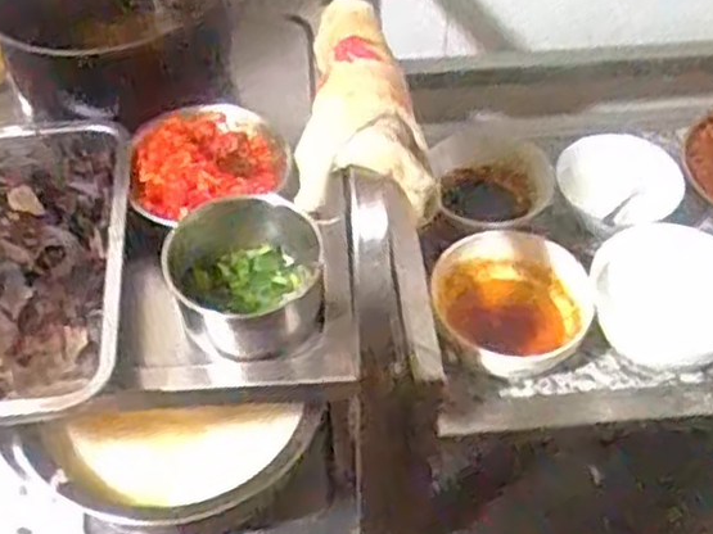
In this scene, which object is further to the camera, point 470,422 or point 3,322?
point 470,422

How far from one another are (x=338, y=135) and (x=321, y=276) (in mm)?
116

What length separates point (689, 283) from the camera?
34.07 inches

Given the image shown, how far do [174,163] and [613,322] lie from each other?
0.427 metres

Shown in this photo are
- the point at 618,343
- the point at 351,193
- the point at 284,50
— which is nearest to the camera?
the point at 351,193

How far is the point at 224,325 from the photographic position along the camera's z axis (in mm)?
716

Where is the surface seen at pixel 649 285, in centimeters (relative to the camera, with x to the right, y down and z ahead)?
(27.2, 1.7, 87.9)

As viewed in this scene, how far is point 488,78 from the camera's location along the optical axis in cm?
110.4

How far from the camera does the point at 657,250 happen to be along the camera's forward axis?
880 mm

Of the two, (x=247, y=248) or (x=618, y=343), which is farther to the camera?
(x=618, y=343)

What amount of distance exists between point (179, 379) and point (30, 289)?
142 mm

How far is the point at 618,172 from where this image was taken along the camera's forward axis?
3.191 feet

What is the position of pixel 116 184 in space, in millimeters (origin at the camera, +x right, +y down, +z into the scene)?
(-205, -71, 799)

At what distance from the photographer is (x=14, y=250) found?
751 millimetres

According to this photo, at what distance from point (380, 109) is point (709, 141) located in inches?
19.95

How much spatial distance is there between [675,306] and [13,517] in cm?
66.7

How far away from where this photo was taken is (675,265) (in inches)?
34.43

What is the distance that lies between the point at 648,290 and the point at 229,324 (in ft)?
1.321

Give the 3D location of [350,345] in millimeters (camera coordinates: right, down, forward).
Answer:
(-5, 62, 742)

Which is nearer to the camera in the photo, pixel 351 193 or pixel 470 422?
pixel 351 193

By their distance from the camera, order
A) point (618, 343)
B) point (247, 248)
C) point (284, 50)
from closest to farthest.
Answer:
point (247, 248) < point (618, 343) < point (284, 50)

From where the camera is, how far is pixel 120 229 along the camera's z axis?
2.570 ft

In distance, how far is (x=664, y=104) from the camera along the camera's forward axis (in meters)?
1.165
